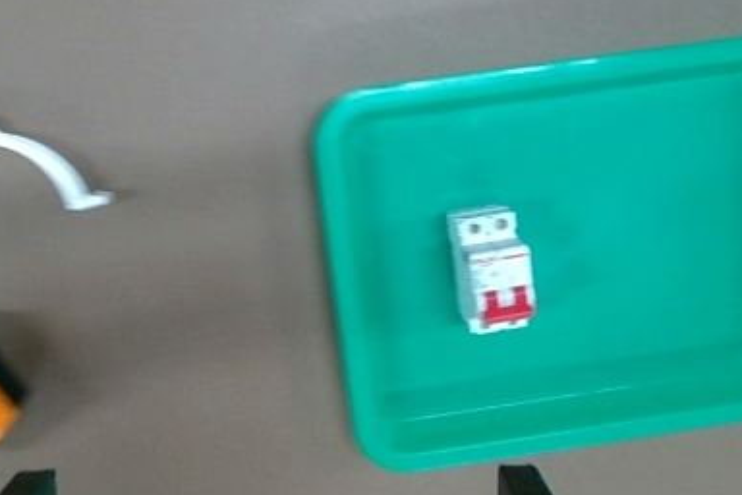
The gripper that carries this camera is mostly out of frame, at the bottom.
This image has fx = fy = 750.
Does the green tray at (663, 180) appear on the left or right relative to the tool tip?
right
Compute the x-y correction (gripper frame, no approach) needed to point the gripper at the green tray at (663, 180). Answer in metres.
right by 0.244 m; up by 0.038 m
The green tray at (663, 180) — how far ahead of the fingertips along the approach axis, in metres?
around 0.349 m
